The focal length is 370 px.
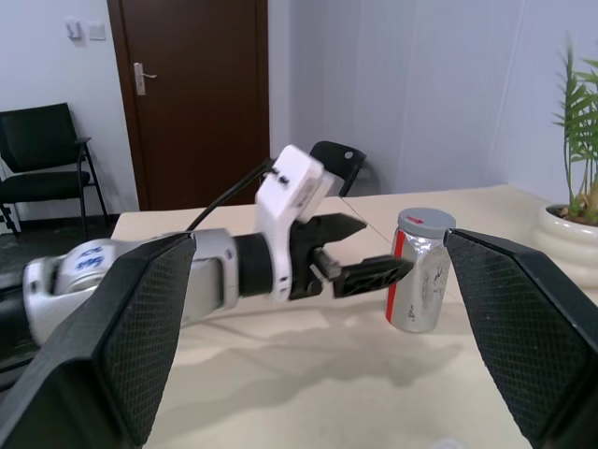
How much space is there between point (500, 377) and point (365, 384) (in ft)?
0.721

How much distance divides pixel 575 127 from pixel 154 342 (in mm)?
482

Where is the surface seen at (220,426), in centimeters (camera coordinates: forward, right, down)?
(24.3, -4.8, 13.4)

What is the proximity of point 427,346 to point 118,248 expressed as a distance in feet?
0.855

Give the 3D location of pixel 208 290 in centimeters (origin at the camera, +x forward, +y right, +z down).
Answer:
(24.3, -5.5, 4.4)

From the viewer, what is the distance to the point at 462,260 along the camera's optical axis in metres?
0.094

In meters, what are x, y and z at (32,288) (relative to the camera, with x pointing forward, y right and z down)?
(0.210, -0.150, 0.037)

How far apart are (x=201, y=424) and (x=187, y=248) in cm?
19.6

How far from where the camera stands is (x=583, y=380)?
0.057 meters

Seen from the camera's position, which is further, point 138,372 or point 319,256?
point 319,256

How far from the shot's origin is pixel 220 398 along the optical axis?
10.35 inches

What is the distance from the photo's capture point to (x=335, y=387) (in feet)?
0.901

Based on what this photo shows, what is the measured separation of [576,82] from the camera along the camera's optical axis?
0.394 m

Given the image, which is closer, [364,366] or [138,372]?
[138,372]

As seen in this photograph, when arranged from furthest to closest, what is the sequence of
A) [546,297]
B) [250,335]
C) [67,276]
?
[250,335]
[67,276]
[546,297]

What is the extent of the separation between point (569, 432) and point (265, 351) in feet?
0.876

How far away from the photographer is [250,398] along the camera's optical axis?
26.4 centimetres

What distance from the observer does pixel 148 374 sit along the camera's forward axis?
0.226ft

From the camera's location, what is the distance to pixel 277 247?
25.4 cm

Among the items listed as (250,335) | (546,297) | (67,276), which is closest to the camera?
(546,297)

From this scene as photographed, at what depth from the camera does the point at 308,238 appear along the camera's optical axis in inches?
10.57

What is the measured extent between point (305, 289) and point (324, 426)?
92mm

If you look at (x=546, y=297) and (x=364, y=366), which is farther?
(x=364, y=366)
